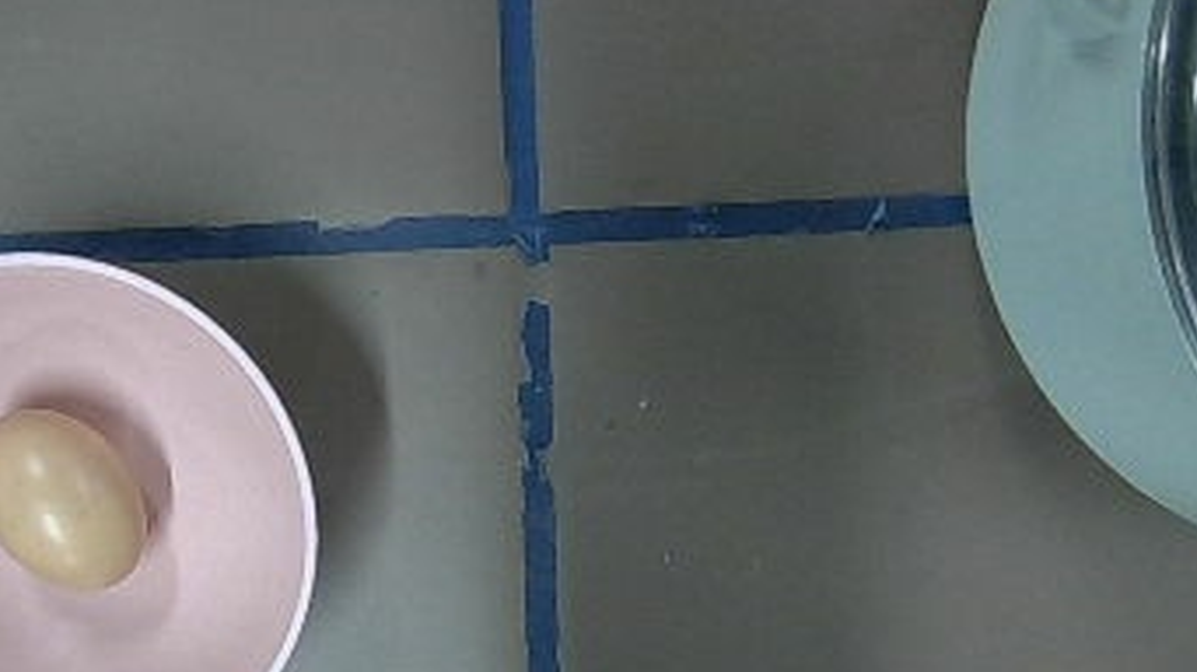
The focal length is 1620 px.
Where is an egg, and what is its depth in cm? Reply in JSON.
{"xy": [54, 491], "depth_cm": 46.9}
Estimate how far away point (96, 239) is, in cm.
49.1
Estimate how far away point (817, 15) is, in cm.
47.7
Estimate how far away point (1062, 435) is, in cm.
49.3
